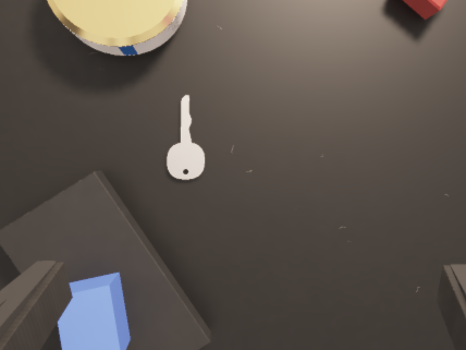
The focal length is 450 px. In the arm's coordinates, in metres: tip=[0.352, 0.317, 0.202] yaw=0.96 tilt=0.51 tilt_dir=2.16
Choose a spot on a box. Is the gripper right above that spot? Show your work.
Box: at (109, 248)
Going straight down, the gripper lands at: (222, 199)
Error right in the picture ≈ -0.071 m
Error up in the picture ≈ -0.028 m
Picture right, in the arm's axes = (cos(yaw), sin(yaw)) = (cos(0.96), sin(0.96)) = (0.574, 0.819)
Picture up, in the arm's axes = (-sin(yaw), cos(yaw)) = (-0.819, 0.574)
Move = error right * picture right + error up * picture up = -0.071 * (0.574, 0.819) + (-0.028) * (-0.819, 0.574) = (-0.018, -0.074) m
Target = tip + move = (0.352, 0.317) + (-0.018, -0.074) = (0.334, 0.243) m
Length of the move = sqrt((-0.018)^2 + (-0.074)^2) = 0.076 m
Lined up (within 0.02 m)? 0.076 >= 0.02, so no
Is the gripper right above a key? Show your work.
Key: at (185, 149)
Going straight down, the gripper lands at: (222, 199)
Error right in the picture ≈ -0.026 m
Error up in the picture ≈ 0.035 m
Picture right, in the arm's axes = (cos(yaw), sin(yaw)) = (cos(0.96), sin(0.96)) = (0.574, 0.819)
Picture up, in the arm's axes = (-sin(yaw), cos(yaw)) = (-0.819, 0.574)
Move = error right * picture right + error up * picture up = -0.026 * (0.574, 0.819) + 0.035 * (-0.819, 0.574) = (-0.044, -0.001) m
Target = tip + move = (0.352, 0.317) + (-0.044, -0.001) = (0.308, 0.316) m
Length of the move = sqrt((-0.044)^2 + (-0.001)^2) = 0.044 m
Lined up (within 0.02 m)? 0.044 >= 0.02, so no
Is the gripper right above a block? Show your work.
Block: at (94, 324)
Going straight down, the gripper lands at: (222, 199)
Error right in the picture ≈ -0.072 m
Error up in the picture ≈ -0.064 m
Picture right, in the arm's axes = (cos(yaw), sin(yaw)) = (cos(0.96), sin(0.96)) = (0.574, 0.819)
Picture up, in the arm's axes = (-sin(yaw), cos(yaw)) = (-0.819, 0.574)
Move = error right * picture right + error up * picture up = -0.072 * (0.574, 0.819) + (-0.064) * (-0.819, 0.574) = (0.011, -0.096) m
Target = tip + move = (0.352, 0.317) + (0.011, -0.096) = (0.363, 0.221) m
Length of the move = sqrt(0.011^2 + (-0.096)^2) = 0.097 m
Lined up (within 0.02 m)? 0.097 >= 0.02, so no
